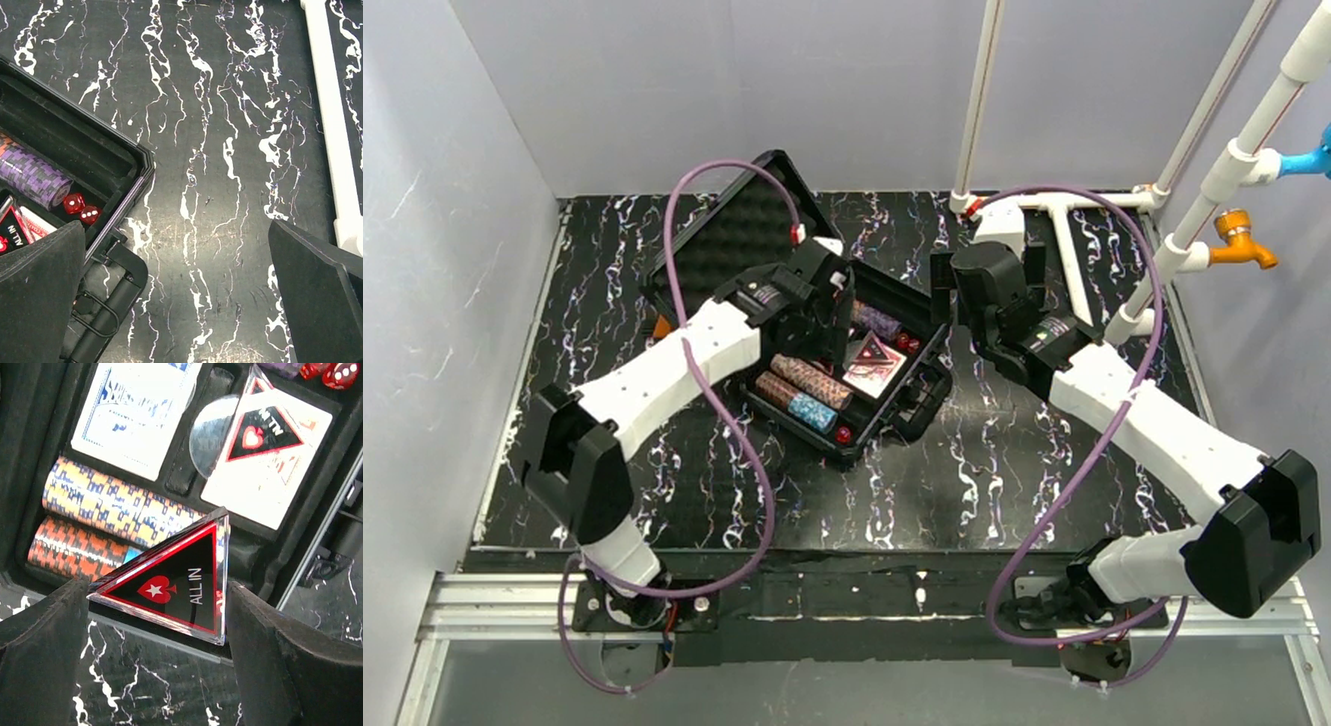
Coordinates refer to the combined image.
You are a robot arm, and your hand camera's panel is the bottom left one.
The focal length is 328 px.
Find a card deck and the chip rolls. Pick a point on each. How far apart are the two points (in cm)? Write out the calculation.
Card deck: pixel (138, 412), depth ≈ 22.8 cm
Chip rolls: pixel (111, 503), depth ≈ 23.0 cm
Difference across the image ≈ 6.6 cm
Depth difference = 23.0 − 22.8 = 0.2 cm
Total distance = √(difference across the image² + depth difference²) = √(6.6² + 0.2²) = 6.6 cm
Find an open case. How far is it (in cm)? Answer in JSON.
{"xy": [331, 476], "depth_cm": 23.3}
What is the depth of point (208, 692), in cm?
33.1
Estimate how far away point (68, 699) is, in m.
0.114
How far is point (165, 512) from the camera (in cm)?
23.6
